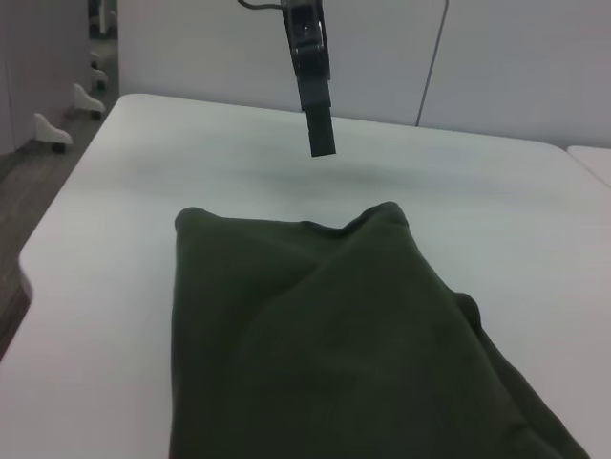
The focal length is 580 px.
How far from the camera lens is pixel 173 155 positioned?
0.606m

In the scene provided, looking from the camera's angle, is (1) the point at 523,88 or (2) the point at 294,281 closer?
(2) the point at 294,281

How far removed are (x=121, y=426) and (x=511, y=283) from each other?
12.71 inches

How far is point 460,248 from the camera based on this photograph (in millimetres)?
522

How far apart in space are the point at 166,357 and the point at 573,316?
0.306 meters

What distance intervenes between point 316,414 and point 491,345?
0.145 metres

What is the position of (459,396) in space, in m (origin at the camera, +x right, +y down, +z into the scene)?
(0.088, 0.098, 0.344)

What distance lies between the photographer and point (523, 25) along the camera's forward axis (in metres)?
0.766

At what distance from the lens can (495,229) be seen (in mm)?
565

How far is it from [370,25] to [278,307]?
50.0 centimetres

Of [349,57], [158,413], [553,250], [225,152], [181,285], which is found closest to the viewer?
[158,413]

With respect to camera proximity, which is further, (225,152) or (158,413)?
(225,152)

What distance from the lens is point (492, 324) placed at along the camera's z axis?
0.425m

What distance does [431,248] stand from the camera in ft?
1.688

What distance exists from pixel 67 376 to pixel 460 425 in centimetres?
22.0

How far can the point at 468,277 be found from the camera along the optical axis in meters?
0.478

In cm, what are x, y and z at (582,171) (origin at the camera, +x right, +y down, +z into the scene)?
(34.7, -7.6, 74.6)

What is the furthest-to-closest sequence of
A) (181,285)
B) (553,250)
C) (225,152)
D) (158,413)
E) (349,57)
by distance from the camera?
(349,57)
(225,152)
(553,250)
(181,285)
(158,413)

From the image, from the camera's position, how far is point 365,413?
1.056 ft

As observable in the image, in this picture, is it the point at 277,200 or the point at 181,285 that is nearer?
the point at 181,285

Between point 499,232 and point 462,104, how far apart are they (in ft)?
1.028

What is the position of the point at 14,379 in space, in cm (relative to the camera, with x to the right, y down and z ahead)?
(-16.0, 8.0, 31.5)

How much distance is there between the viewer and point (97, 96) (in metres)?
2.900
